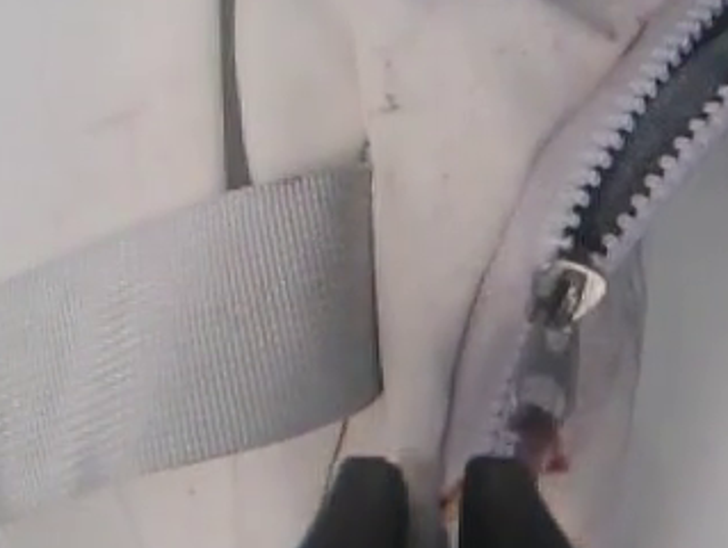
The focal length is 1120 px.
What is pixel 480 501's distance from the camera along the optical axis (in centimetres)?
10.4

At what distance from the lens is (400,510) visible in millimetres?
102

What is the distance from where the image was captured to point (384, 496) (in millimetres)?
105

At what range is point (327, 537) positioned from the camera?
0.096 m
